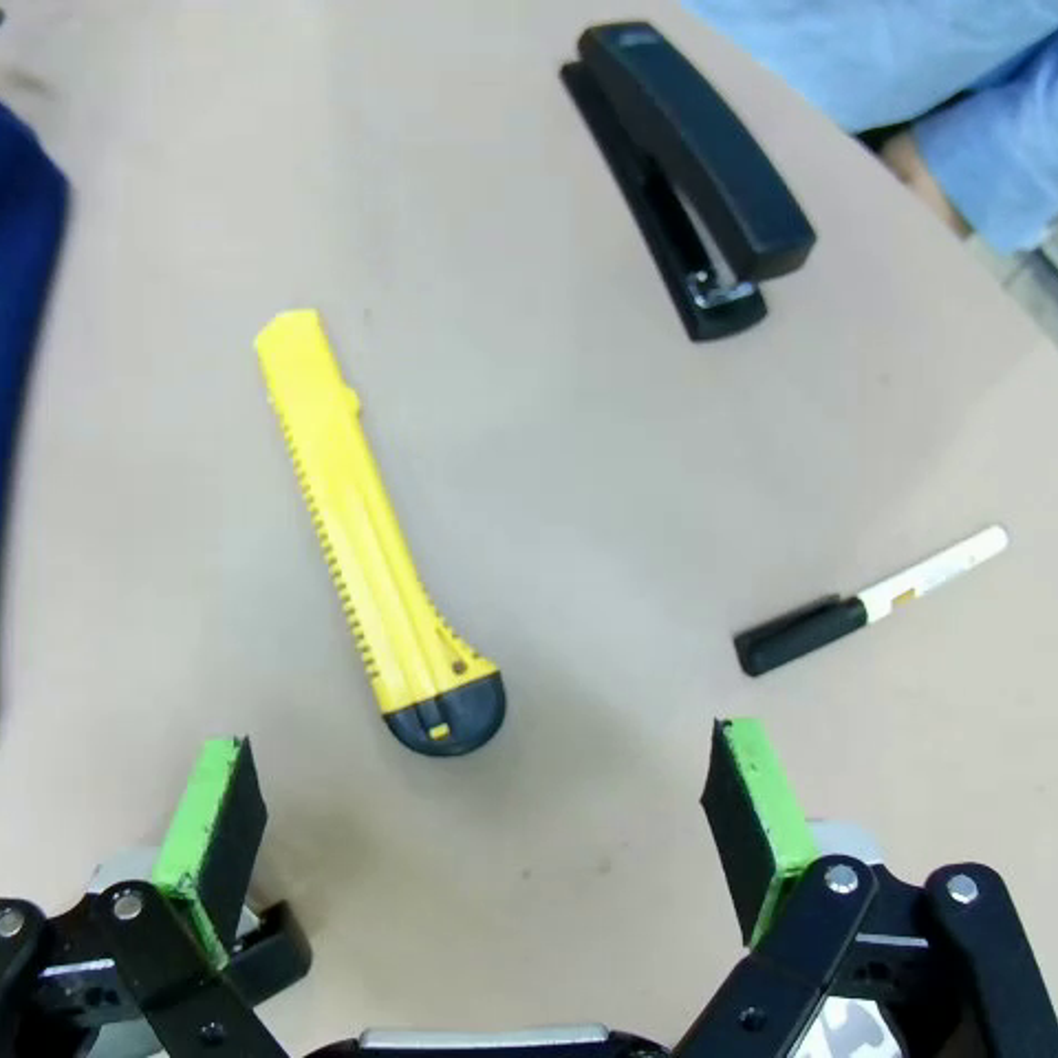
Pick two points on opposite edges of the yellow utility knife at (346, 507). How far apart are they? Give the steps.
True size: about 14.2 cm
Edges: (259, 335), (469, 750)
Size in pixels = sqrt((469 - 259)^2 + (750 - 335)^2) = 465 px
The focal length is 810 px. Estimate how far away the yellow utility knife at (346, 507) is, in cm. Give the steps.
Depth = focal length * true size / size in pixels = 810 * 14.2 / 465 = 24.7 cm
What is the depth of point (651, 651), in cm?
25.0
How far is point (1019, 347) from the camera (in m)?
0.28
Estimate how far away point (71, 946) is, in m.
0.09
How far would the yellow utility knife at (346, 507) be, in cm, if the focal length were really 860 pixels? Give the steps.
Depth = focal length * true size / size in pixels = 860 * 14.2 / 465 = 26.3 cm
